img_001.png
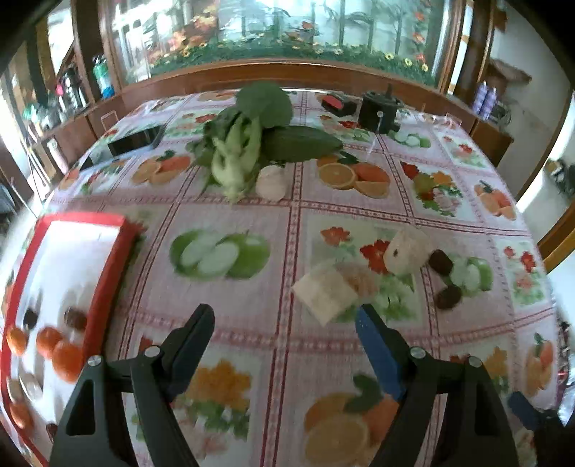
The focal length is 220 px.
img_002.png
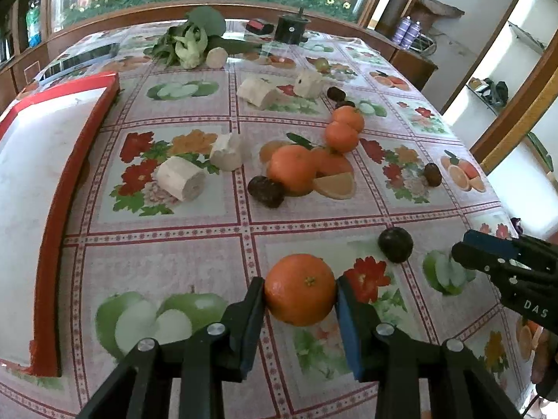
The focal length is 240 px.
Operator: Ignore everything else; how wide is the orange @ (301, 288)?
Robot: Maybe 1.3 inches.
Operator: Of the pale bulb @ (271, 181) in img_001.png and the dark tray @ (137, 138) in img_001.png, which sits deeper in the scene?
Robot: The dark tray is further away.
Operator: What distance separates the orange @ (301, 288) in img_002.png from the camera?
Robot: I'd estimate 4.0 inches.
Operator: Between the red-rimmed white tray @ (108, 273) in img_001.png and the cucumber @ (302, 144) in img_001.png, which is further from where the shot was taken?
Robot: Looks like the cucumber.
